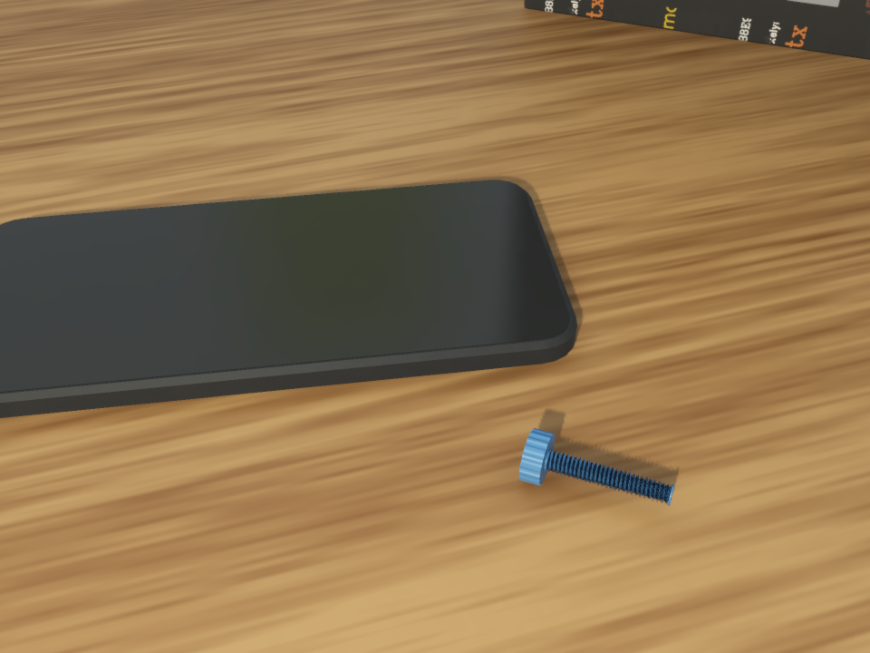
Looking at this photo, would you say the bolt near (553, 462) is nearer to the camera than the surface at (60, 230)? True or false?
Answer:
true
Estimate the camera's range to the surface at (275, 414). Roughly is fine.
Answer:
Relative to the camera, the surface at (275, 414) sits at a depth of 24 centimetres.
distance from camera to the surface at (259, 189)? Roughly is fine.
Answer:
Looking through the camera, the surface at (259, 189) is about 31 centimetres away.
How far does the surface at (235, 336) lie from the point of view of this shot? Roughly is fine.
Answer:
The depth at the surface at (235, 336) is 25 centimetres.
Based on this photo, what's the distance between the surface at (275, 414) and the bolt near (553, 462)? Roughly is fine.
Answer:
The surface at (275, 414) and the bolt near (553, 462) sit about 7 centimetres from each other.
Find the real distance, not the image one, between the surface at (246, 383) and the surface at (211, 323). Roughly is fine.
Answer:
Going straight from the surface at (246, 383) to the surface at (211, 323) covers 2 centimetres.
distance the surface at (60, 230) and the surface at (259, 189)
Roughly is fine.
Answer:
The segment joining the surface at (60, 230) and the surface at (259, 189) has a length of 6 centimetres.
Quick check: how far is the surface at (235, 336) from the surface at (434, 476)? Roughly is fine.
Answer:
Straight-line distance, the surface at (235, 336) to the surface at (434, 476): 6 centimetres.
